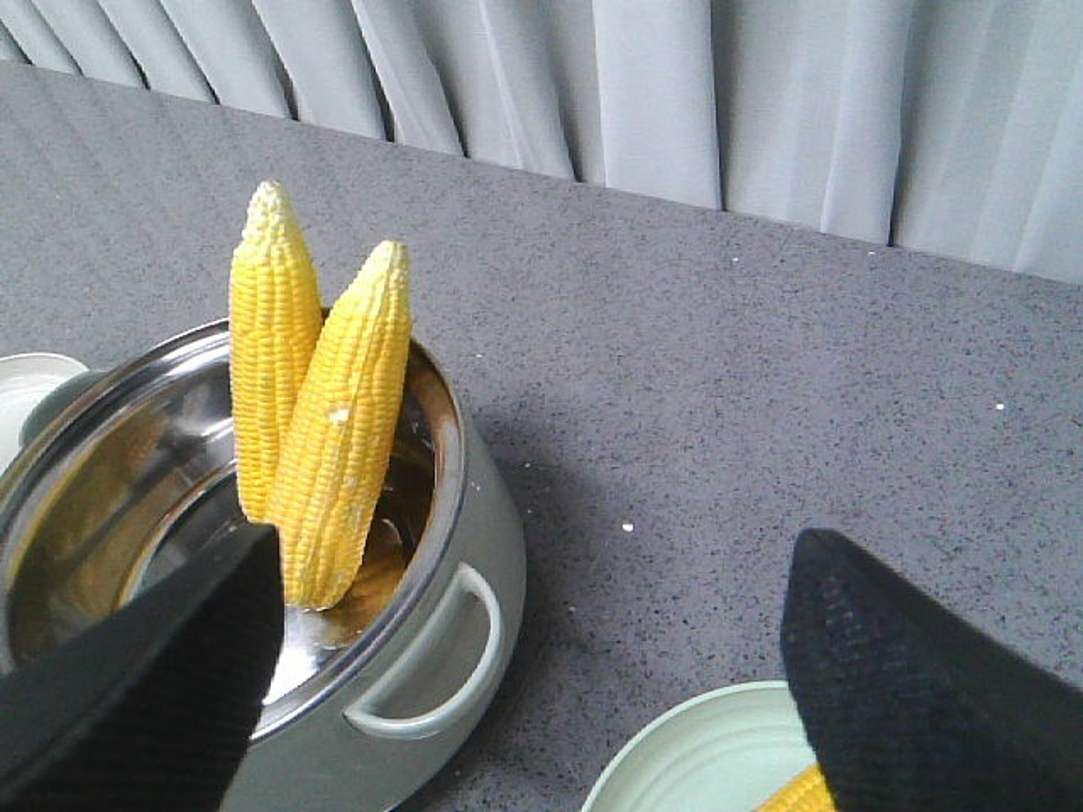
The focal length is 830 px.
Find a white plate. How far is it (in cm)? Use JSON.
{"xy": [728, 748], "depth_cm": 38.1}
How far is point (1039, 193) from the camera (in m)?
0.504
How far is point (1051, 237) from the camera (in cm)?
52.1
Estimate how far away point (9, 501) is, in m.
0.399
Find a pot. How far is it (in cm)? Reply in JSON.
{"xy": [122, 486], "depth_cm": 44.4}
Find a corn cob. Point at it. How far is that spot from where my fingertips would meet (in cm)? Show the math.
Where the fingertips would meet: pixel (542, 588), depth ~ 12.0 cm
Corn cob: pixel (335, 452), depth ~ 37.8 cm
Forward = object depth - fingertip depth = 37.8 - 12.0 = 25.8 cm
Right of the fingertips ~ -9.3 cm
Down from the fingertips ~ 0.3 cm
Distance = sqrt(forward**2 + right**2 + down**2) = sqrt(25.8**2 + (-9.3)**2 + 0.3**2) = 27.4 cm
